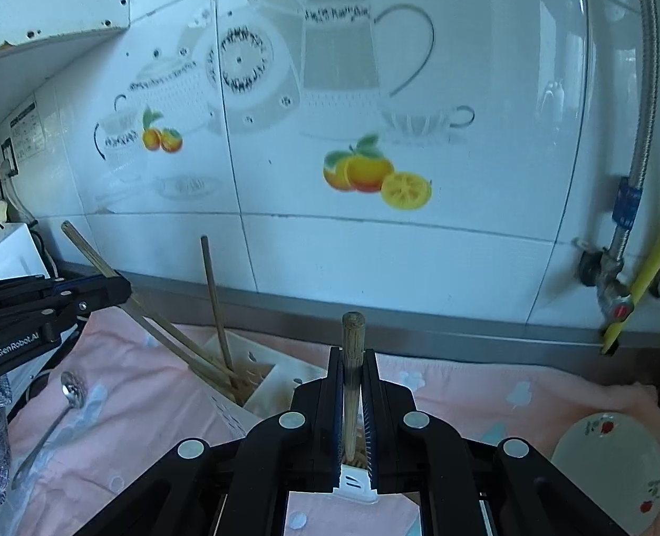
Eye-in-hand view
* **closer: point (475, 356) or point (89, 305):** Point (89, 305).
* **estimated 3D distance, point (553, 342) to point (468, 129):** 249 mm.
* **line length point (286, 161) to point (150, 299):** 318 mm.
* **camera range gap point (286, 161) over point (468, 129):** 62 mm.
